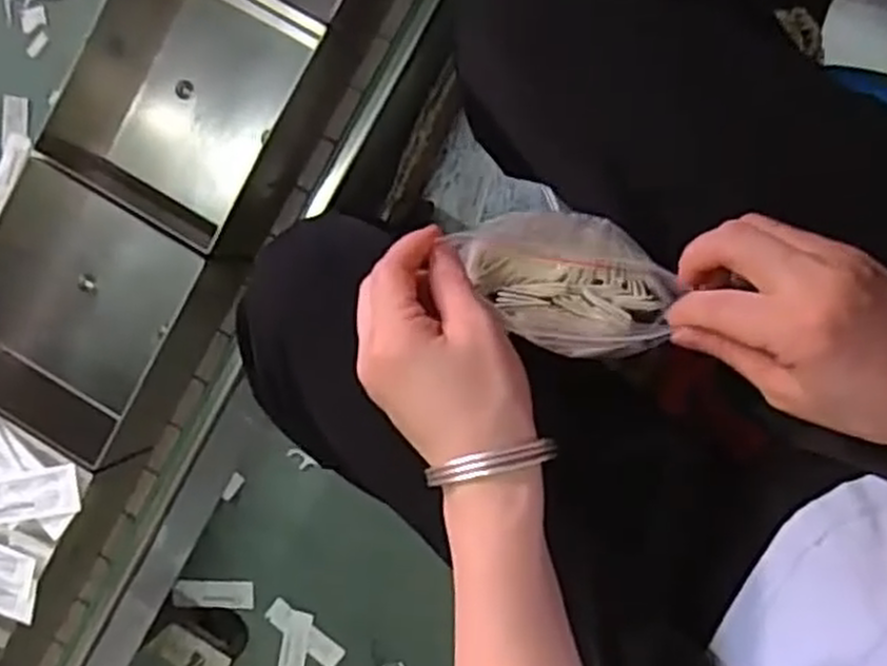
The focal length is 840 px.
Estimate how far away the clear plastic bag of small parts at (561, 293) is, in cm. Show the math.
Opposite edges: (470, 281), (677, 282)
Actual size ≈ 11.3 cm
Size in the image = √((677 − 470)² + (282 − 281)²) = 207 px
Distance = focal length × actual size / size in the image = 840 × 11.3 / 207 = 45.9 cm
